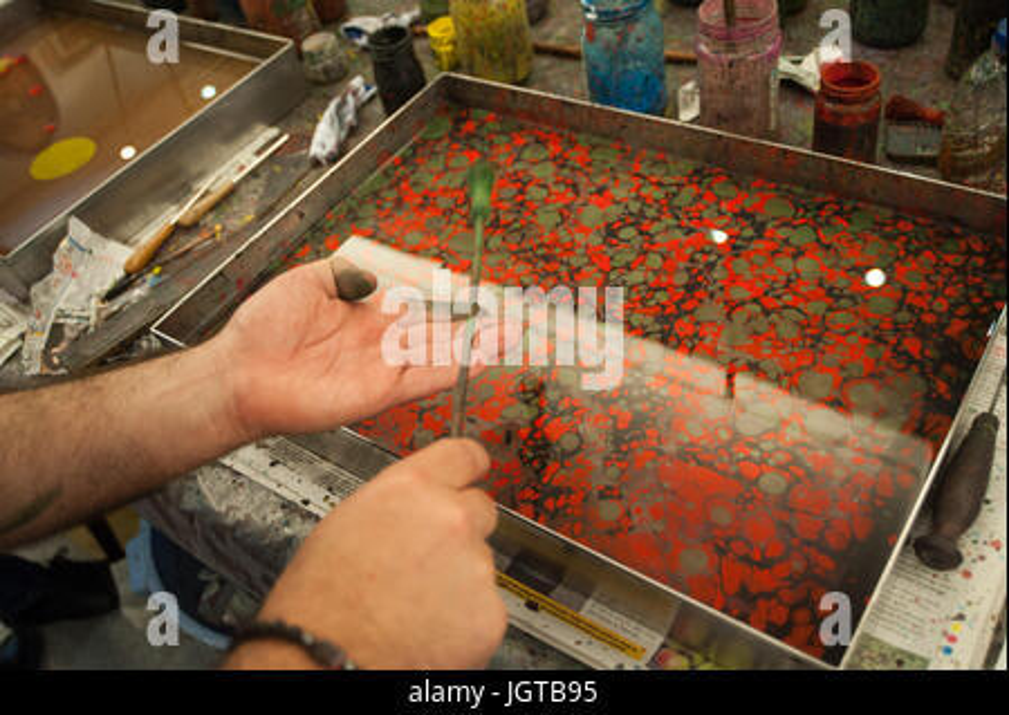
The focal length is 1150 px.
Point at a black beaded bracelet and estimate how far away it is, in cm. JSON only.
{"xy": [292, 637], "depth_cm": 72.5}
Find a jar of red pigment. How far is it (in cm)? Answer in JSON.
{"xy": [848, 110], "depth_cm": 96.8}
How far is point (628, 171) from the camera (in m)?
1.09
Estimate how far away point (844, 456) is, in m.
0.86
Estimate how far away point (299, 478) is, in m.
0.95
